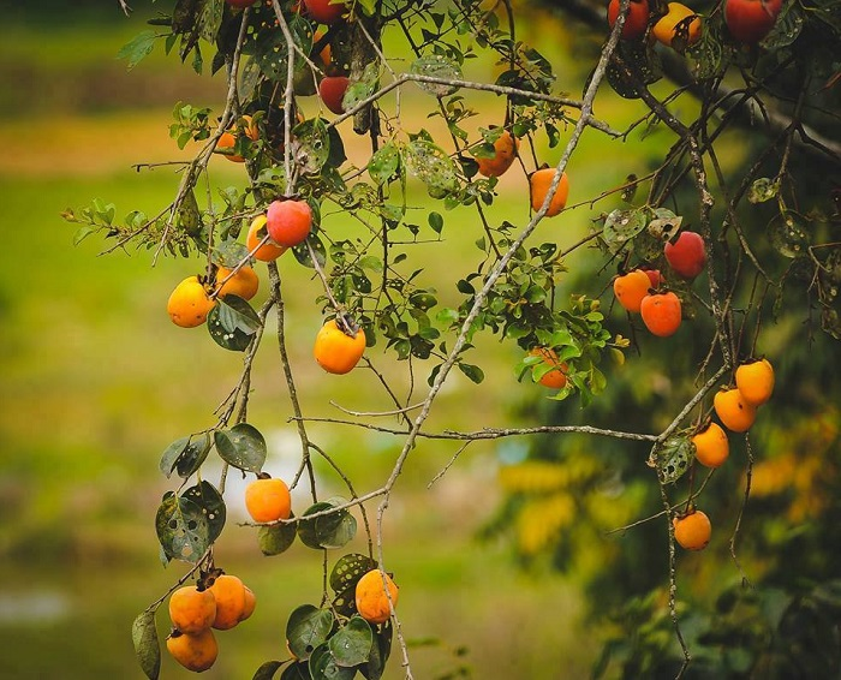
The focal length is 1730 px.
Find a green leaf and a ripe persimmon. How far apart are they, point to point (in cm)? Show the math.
Green leaf: pixel (182, 529), depth ≈ 161.1 cm
Ripe persimmon: pixel (228, 601), depth ≈ 166.6 cm
Difference in the image plane ≈ 8.4 cm
Depth difference = 166.6 - 161.1 = 5.5 cm
Straight-line distance = √(difference in the image plane² + depth difference²) = √(8.4² + 5.5²) = 10.0 cm
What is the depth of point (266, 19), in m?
1.785
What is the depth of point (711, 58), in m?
1.726
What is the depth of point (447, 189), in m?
1.637
